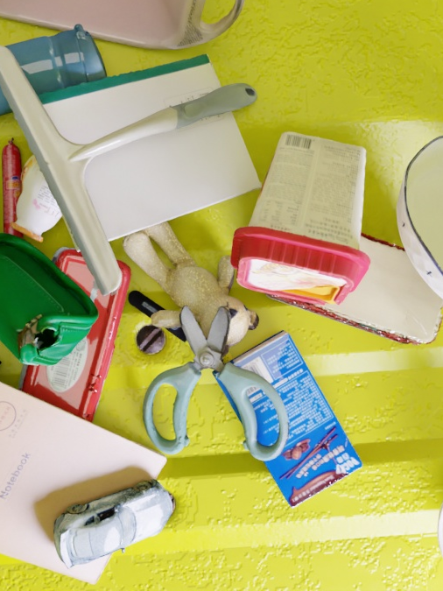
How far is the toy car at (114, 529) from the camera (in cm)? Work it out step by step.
Edge pixels: (54, 543), (174, 502)
Real span ≈ 12.2 cm
Apparent span = sqrt((174 - 54)^2 + (543 - 502)^2) = 127 px
Focal length ≈ 800 px
Depth = focal length * real span / apparent span = 800 * 12.2 / 127 = 76.9 cm
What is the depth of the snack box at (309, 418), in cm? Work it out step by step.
Edge pixels: (248, 350), (327, 487)
Real span ≈ 15.7 cm
Apparent span = sqrt((327 - 248)^2 + (487 - 350)^2) = 158 px
Depth = focal length * real span / apparent span = 800 * 15.7 / 158 = 79.5 cm
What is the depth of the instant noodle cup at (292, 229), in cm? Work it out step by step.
Edge pixels: (302, 134), (302, 302)
Real span ≈ 14.8 cm
Apparent span = 302 - 134 = 168 px
Depth = focal length * real span / apparent span = 800 * 14.8 / 168 = 70.5 cm
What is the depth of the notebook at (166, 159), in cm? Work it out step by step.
Edge pixels: (84, 177), (237, 122)
Real span ≈ 15.7 cm
Apparent span = sqrt((237 - 84)^2 + (177 - 122)^2) = 163 px
Depth = focal length * real span / apparent span = 800 * 15.7 / 163 = 77.1 cm
